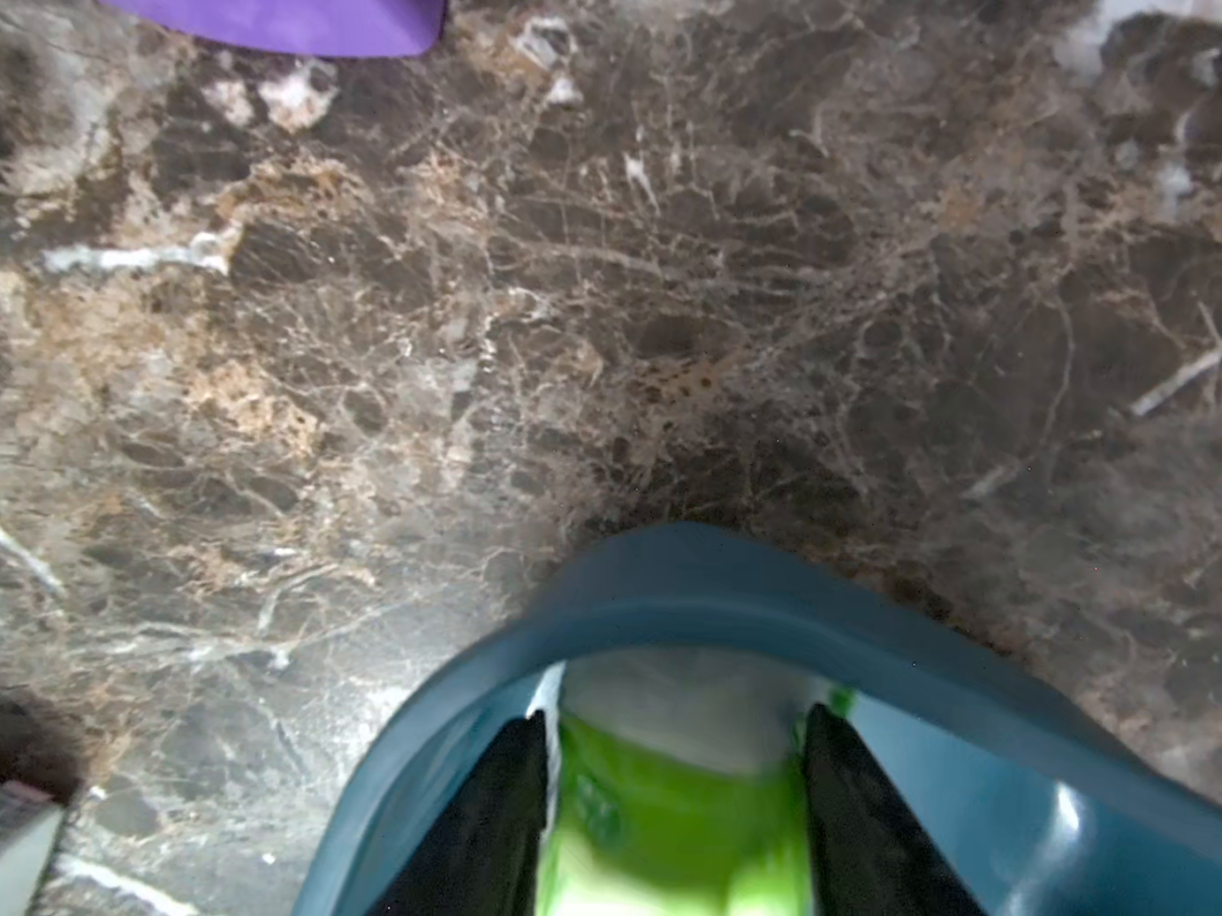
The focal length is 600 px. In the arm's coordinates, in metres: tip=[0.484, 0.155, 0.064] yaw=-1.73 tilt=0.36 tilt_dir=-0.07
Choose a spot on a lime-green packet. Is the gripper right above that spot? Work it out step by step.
Lime-green packet: pixel (673, 810)
Going straight down, the gripper lands at: (671, 737)
Offset right in the picture: about 0.001 m
Offset up in the picture: about 0.002 m
Picture right, in the arm's axes = (cos(yaw), sin(yaw)) = (cos(-1.73), sin(-1.73)) = (-0.159, -0.987)
Picture up, in the arm's axes = (-sin(yaw), cos(yaw)) = (0.987, -0.159)
Move = offset right * picture right + offset up * picture up = 0.001 * (-0.159, -0.987) + 0.002 * (0.987, -0.159) = (0.002, -0.001) m
Goal = tip + move = (0.484, 0.155) + (0.002, -0.001) = (0.486, 0.154) m
Distance to move = sqrt(0.002^2 + (-0.001)^2) = 0.002 m
Lined up (within 0.02 m)? 0.002 < 0.02, so yes
